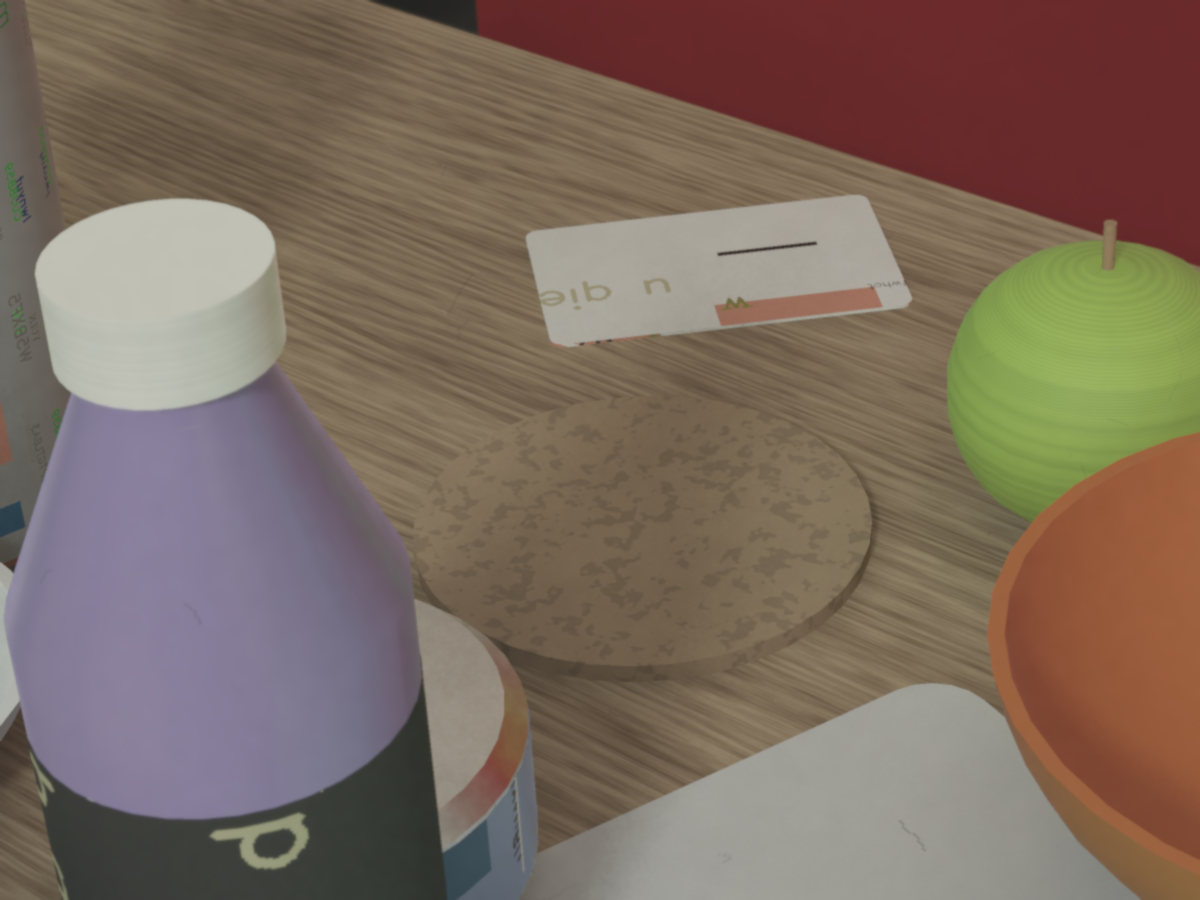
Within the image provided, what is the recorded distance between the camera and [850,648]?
1.826ft

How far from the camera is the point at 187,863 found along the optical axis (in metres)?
0.374

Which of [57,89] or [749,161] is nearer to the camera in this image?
[749,161]

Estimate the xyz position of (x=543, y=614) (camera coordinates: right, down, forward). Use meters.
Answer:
(-0.011, 0.033, 0.564)

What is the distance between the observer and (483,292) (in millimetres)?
676

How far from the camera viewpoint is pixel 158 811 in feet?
1.214

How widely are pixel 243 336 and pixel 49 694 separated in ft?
0.186

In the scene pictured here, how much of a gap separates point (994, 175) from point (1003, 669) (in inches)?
17.71

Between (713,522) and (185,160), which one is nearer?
(713,522)

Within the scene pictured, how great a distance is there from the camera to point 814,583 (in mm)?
568

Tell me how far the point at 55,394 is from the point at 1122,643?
221 mm

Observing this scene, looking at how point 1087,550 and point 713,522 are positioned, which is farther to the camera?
point 713,522

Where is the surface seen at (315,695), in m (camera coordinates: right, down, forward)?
(-0.037, 0.032, 0.365)

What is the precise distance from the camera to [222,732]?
14.26 inches

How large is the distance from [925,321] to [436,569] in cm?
14.4

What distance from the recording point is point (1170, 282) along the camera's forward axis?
55.7 centimetres

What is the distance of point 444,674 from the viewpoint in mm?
500
